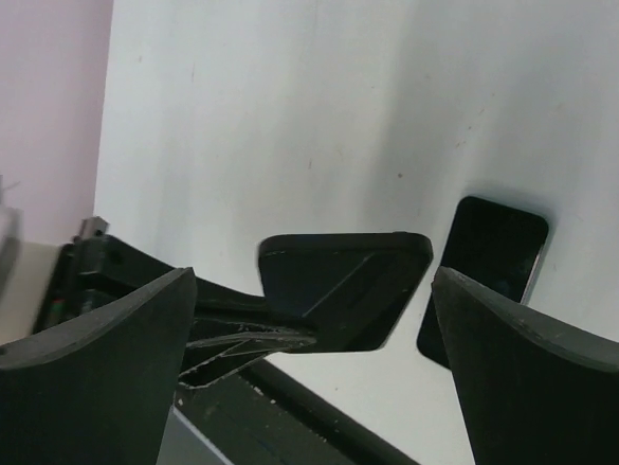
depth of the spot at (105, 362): 87 millimeters
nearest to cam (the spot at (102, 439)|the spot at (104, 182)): the spot at (102, 439)
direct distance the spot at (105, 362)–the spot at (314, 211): 355 millimeters
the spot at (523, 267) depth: 303 millimeters
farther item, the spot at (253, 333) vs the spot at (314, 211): the spot at (314, 211)
